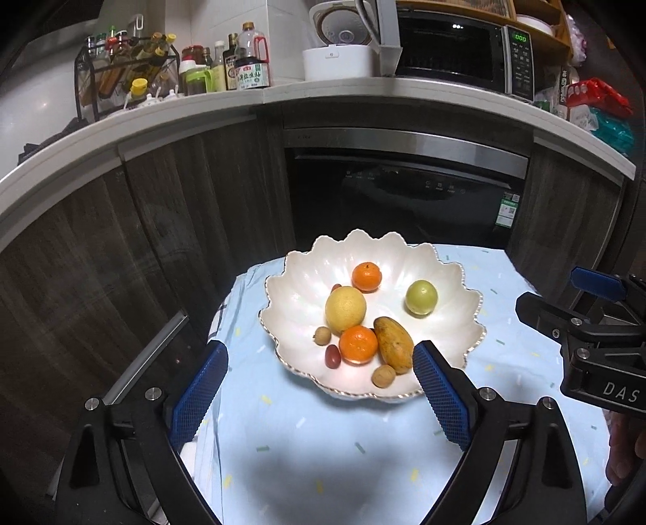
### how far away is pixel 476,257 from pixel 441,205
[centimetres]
~14.7 centimetres

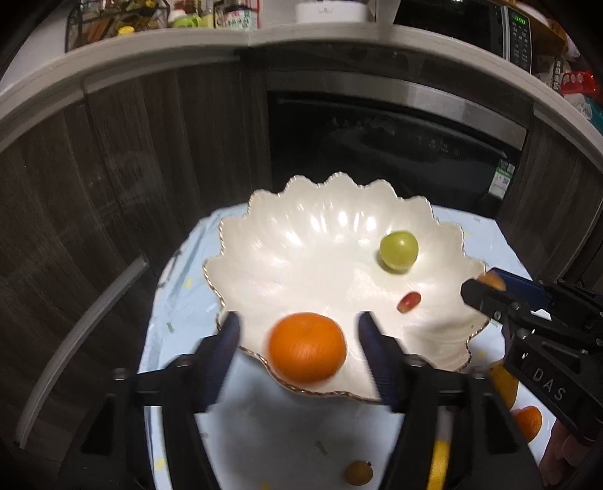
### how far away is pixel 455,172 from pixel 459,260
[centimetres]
~28.0 centimetres

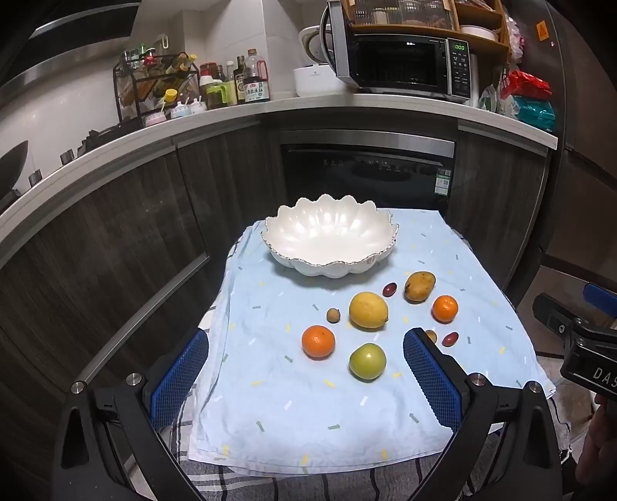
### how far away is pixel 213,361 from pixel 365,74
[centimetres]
~100.0 centimetres

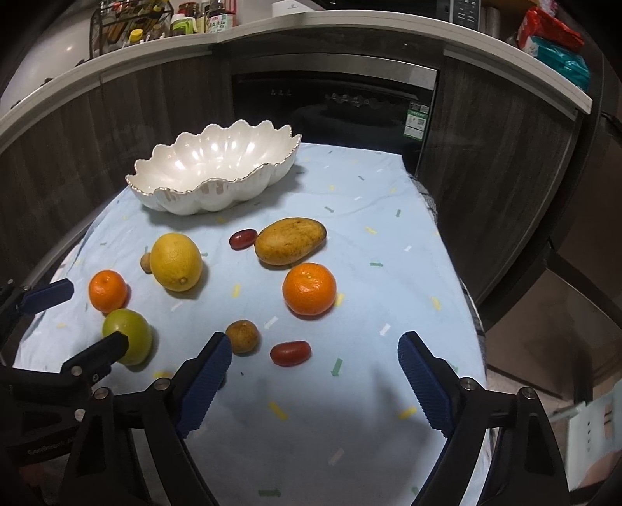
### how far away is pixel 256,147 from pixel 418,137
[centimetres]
~34.3 centimetres

